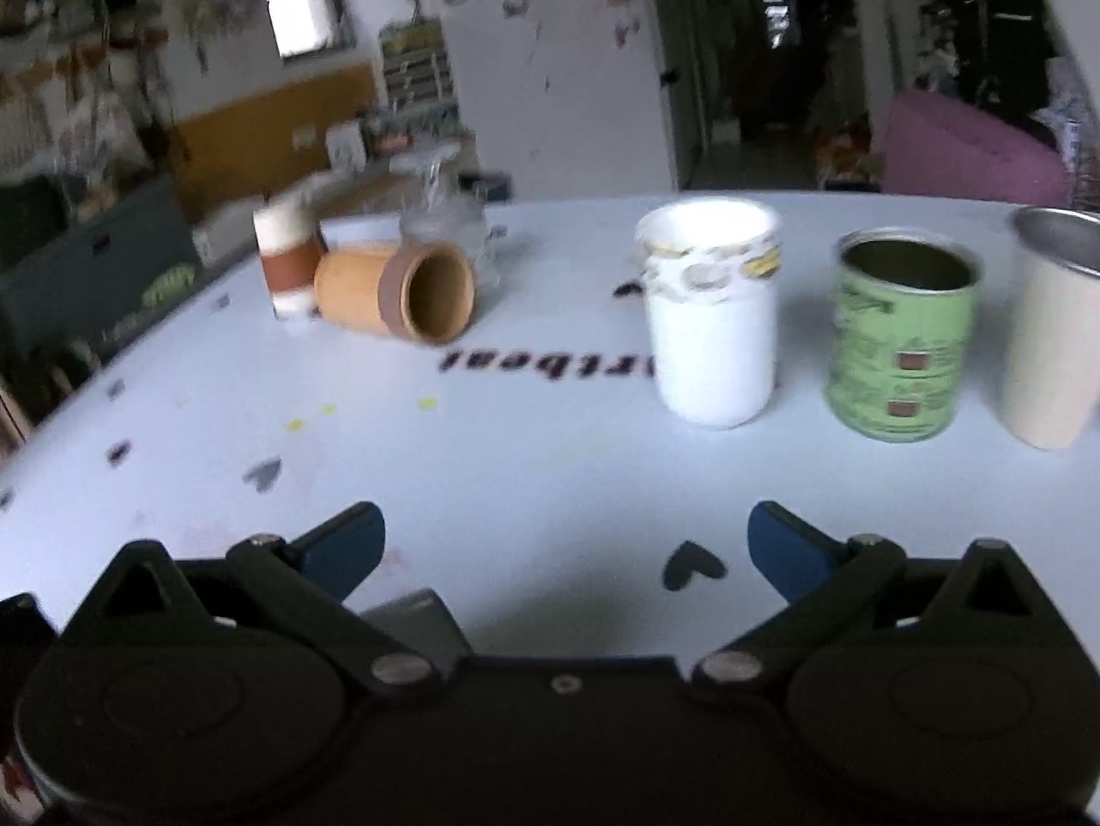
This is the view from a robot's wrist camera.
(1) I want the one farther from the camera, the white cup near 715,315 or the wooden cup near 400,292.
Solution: wooden cup
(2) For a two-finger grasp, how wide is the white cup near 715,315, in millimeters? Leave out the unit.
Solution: 57
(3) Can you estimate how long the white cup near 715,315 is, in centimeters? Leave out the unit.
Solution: 10.8
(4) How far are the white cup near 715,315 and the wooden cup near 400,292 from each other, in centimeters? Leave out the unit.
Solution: 20.5
